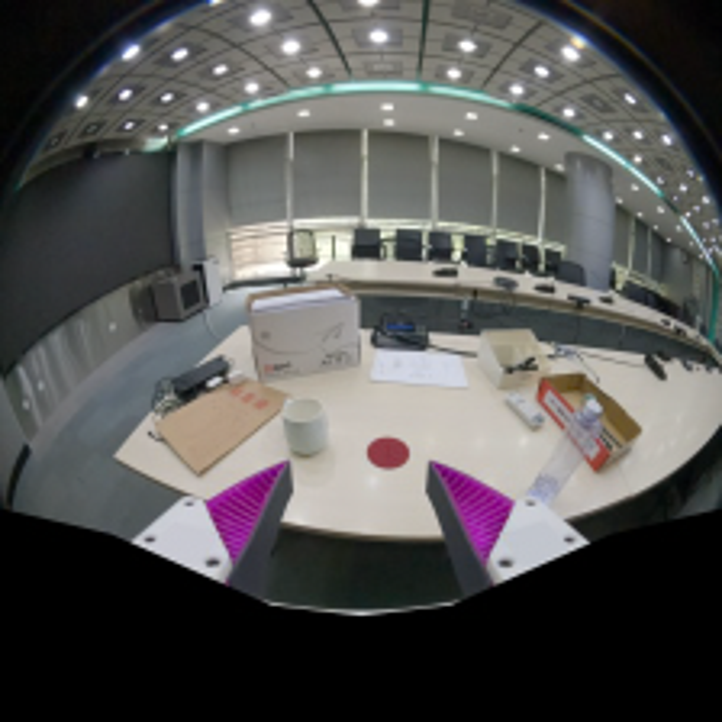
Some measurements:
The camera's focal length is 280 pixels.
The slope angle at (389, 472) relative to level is 0°.
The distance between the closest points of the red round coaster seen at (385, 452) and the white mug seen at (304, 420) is 85 millimeters.
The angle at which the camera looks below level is 29°.
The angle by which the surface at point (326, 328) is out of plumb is 0°.
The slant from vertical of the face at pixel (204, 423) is 86°.
